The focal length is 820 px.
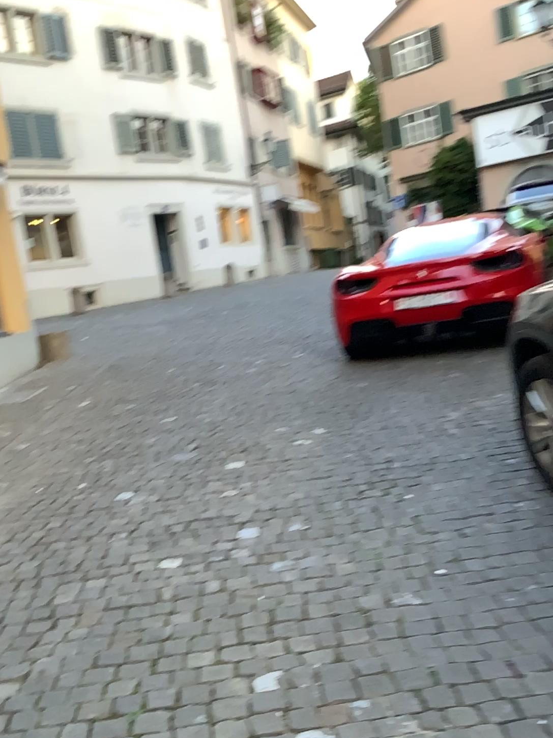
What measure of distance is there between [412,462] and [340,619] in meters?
1.78

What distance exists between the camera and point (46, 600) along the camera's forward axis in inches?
133

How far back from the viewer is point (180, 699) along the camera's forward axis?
248 cm

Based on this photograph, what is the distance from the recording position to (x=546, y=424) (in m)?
3.76

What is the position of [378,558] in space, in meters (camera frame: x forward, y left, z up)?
(3.36, -0.42, -0.78)

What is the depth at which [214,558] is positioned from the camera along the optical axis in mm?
3597

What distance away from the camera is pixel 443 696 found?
235cm

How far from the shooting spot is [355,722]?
2.27m

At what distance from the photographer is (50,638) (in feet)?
9.89

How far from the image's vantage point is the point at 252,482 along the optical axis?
465cm

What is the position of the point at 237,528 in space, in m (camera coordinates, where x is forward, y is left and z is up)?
(3.95, 0.19, -0.77)

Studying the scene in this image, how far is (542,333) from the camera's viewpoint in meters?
3.63

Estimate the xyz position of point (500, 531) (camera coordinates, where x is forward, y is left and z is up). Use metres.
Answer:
(3.47, -0.95, -0.69)
